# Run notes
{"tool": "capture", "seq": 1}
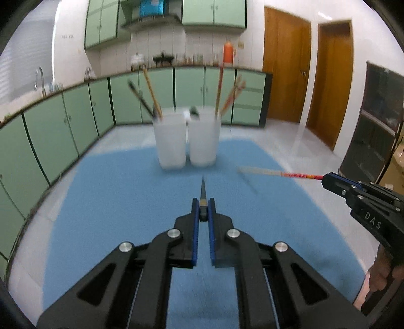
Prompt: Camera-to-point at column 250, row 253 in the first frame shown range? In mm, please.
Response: Roughly 59 millimetres from the viewpoint.

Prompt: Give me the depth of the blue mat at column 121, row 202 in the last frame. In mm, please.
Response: Roughly 273 millimetres.

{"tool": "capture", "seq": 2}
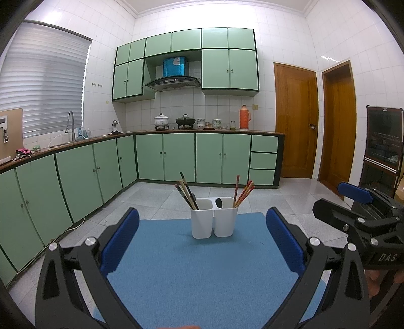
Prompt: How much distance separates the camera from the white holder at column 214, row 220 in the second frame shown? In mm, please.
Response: 481 millimetres or so.

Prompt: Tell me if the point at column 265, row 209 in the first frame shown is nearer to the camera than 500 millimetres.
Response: yes

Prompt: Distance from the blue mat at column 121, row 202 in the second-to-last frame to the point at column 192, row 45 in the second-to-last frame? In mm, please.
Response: Close to 2413 millimetres.

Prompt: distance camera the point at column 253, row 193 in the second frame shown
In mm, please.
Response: Somewhere near 2005 millimetres.

